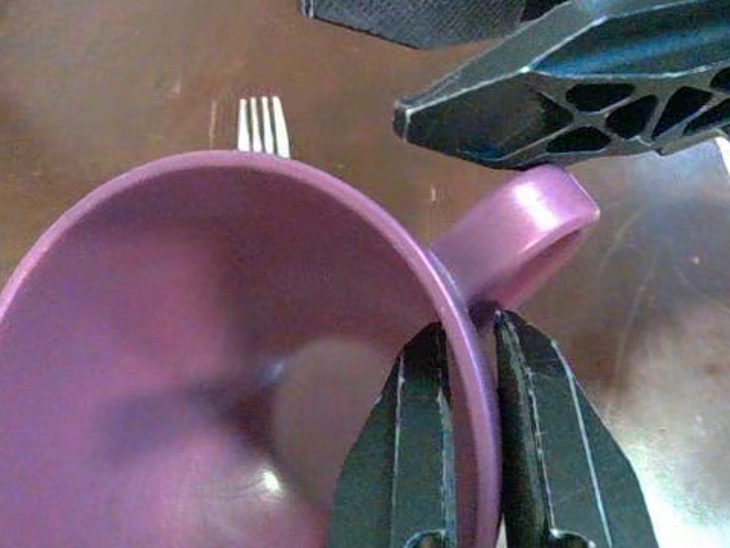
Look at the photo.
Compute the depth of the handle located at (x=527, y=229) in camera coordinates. It's about 9.2 cm away.
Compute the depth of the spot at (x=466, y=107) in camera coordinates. It's about 9.6 cm away.
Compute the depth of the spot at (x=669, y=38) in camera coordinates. It's about 9.5 cm away.
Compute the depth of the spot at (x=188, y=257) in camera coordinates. It's about 11.7 cm away.
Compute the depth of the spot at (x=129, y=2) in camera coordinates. It's about 38.3 cm away.
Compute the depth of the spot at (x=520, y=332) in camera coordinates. It's about 9.1 cm away.
